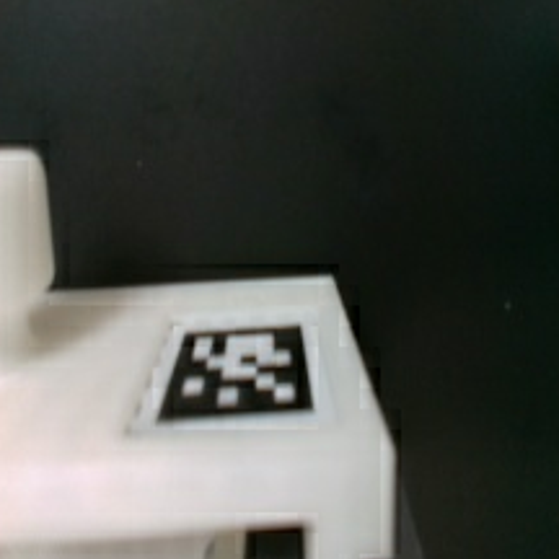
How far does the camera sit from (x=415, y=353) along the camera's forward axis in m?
0.10

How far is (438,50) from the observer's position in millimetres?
88

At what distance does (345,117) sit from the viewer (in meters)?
0.09

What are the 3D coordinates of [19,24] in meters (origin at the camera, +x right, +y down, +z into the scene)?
(-0.053, -0.029, 0.084)

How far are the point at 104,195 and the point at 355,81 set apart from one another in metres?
0.06

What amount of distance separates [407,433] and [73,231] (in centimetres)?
8.1

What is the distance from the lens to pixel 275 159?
0.09 m

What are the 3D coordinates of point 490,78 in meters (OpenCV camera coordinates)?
(0.046, -0.025, 0.089)

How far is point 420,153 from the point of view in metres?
0.09

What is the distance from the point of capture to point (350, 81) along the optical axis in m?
0.09

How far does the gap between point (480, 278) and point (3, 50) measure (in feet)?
0.35

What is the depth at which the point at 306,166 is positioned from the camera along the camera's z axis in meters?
0.09

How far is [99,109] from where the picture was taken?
8.7cm

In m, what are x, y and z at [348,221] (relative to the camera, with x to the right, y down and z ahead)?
(0.015, -0.007, 0.092)

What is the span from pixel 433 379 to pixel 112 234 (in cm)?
7.6

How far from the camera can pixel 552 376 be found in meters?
0.10

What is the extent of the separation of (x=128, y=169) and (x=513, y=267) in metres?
0.09

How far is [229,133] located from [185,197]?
0.041ft
